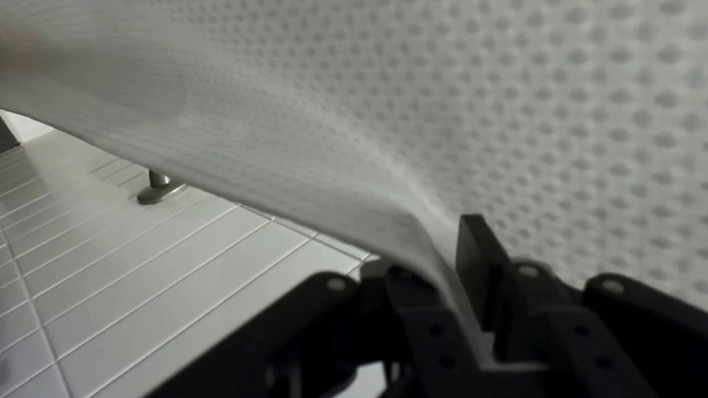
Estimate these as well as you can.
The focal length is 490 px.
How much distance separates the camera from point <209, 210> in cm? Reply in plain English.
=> That's 60.1 cm.
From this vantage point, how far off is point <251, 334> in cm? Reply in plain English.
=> Depth: 9.9 cm.
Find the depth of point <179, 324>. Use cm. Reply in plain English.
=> 42.2 cm from the camera.
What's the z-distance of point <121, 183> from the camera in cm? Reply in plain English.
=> Point <121, 183> sits about 77.9 cm away.
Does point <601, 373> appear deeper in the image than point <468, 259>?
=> No.
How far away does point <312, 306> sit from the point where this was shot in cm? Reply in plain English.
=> Roughly 10.9 cm from the viewpoint.
